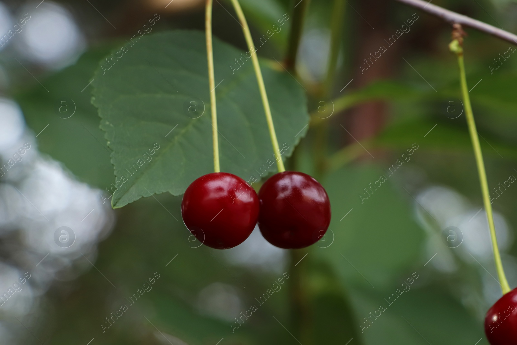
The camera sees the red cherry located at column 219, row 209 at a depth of 14.0 centimetres.
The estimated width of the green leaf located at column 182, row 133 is 4.5 centimetres.
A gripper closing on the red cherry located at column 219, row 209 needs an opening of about 1.8 centimetres.
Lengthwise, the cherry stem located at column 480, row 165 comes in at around 7.2 centimetres.
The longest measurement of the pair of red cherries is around 3.7 centimetres.
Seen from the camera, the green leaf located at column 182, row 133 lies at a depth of 16.1 centimetres.
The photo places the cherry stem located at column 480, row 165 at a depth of 16.5 centimetres.
